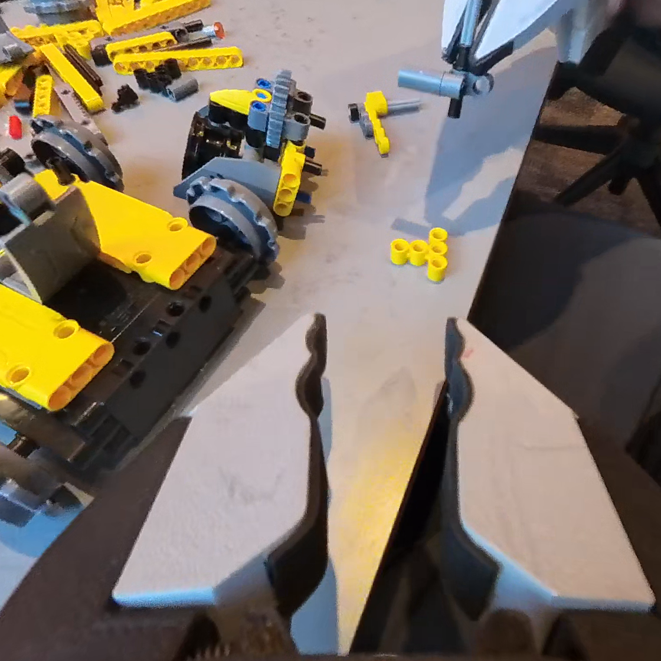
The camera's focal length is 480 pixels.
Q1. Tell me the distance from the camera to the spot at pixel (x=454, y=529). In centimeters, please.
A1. 6.8 centimeters

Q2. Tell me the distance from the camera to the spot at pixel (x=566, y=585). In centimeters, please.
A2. 5.8 centimeters

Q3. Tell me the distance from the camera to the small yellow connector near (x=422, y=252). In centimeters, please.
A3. 19.8 centimeters

